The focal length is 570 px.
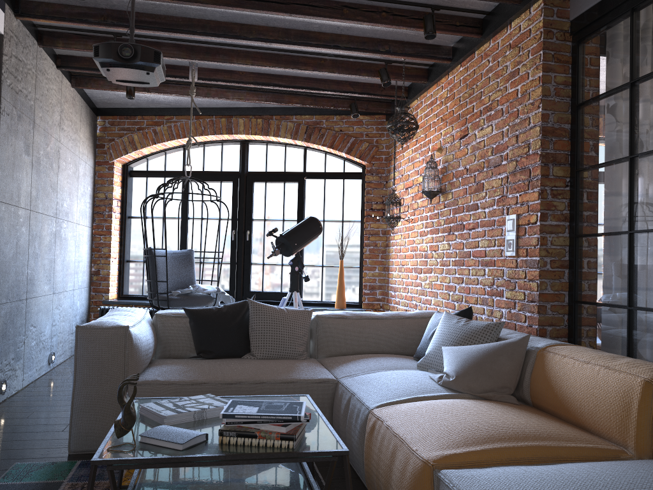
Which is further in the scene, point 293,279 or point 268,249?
point 268,249

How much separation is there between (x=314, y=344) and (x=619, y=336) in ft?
6.13

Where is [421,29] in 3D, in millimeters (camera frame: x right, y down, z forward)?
(648, -1493, 3846)

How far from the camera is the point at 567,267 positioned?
10.7ft

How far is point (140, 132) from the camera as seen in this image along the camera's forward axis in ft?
21.1

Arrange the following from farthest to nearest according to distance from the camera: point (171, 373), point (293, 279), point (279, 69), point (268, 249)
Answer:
1. point (268, 249)
2. point (293, 279)
3. point (279, 69)
4. point (171, 373)

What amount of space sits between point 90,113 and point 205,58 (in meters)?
2.26

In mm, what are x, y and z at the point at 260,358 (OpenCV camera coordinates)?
(-401, 669, 3436)

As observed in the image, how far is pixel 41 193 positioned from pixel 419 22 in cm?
319

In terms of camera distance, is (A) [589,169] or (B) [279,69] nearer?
(A) [589,169]

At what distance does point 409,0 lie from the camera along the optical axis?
3693 millimetres

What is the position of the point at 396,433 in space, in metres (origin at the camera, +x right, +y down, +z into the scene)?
(0.27, 0.70, 2.13)

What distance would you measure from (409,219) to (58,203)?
320cm

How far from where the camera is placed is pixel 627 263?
283 centimetres

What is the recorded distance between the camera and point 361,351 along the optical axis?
3823 millimetres

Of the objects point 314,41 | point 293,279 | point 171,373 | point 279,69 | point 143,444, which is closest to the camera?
point 143,444

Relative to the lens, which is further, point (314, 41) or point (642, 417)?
point (314, 41)

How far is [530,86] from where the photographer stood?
11.1ft

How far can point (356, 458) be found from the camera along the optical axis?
2562 millimetres

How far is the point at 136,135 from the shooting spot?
6431 mm

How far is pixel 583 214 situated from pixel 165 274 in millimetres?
3369

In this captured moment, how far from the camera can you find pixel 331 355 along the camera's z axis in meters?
3.81

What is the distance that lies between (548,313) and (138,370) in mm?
2299
